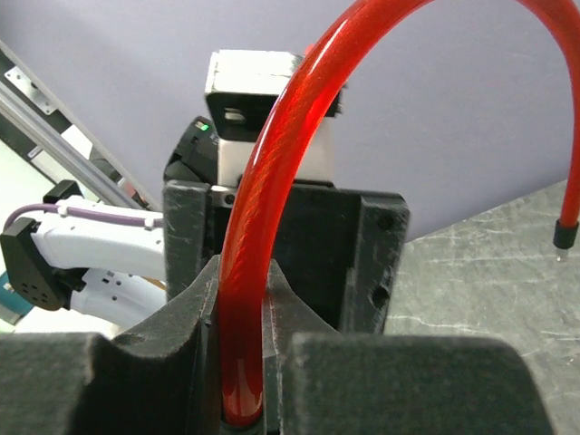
the spot at (96, 72) distance from lens (centimetres) ... 65
depth to the spot at (521, 134) (centimetres) ... 53
depth at the spot at (269, 272) (centimetres) ... 12
estimated depth of the spot at (232, 308) (centimetres) ... 10
the spot at (179, 343) distance from lens (centimetres) ... 7
